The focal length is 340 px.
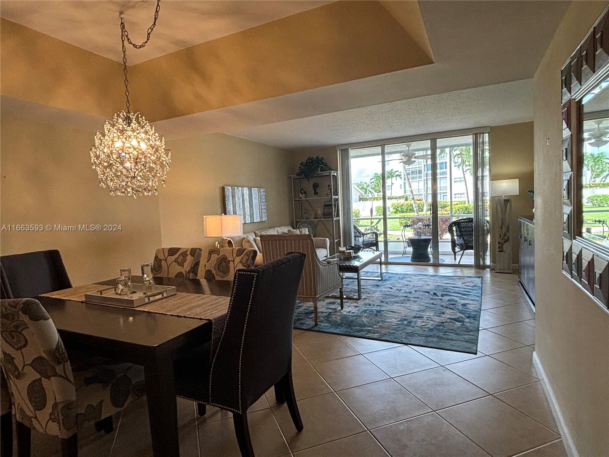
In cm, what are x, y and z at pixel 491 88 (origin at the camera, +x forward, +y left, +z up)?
(400, -218, 163)

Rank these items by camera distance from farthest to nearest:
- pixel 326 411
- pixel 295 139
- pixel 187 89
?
pixel 295 139 > pixel 187 89 > pixel 326 411

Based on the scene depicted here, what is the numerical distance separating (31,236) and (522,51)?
3987 millimetres

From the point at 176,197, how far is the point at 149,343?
3.51 metres

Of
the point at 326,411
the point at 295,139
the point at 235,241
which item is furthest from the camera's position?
the point at 295,139

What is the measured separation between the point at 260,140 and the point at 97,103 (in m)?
3.63

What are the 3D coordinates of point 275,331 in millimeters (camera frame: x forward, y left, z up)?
(1758, 147, -524)

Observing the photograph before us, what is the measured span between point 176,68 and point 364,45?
5.67 ft

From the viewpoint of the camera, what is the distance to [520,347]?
2945 mm

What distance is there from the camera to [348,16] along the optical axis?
2381mm

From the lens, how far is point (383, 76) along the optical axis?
2395 mm

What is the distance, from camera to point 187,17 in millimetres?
2502

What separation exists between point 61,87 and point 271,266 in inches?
99.1

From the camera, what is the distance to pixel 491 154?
6.16 metres

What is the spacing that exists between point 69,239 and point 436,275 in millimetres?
5260

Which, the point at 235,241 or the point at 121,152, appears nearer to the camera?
the point at 121,152

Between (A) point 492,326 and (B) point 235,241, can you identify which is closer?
(A) point 492,326

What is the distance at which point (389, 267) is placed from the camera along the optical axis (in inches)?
267

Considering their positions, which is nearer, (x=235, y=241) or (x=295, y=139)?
(x=235, y=241)

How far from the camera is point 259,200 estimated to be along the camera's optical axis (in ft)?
21.1

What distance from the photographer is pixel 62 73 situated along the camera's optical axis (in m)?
2.76

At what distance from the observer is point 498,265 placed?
5.99 m

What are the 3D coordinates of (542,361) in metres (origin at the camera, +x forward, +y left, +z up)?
(2.44, -1.69, -0.94)
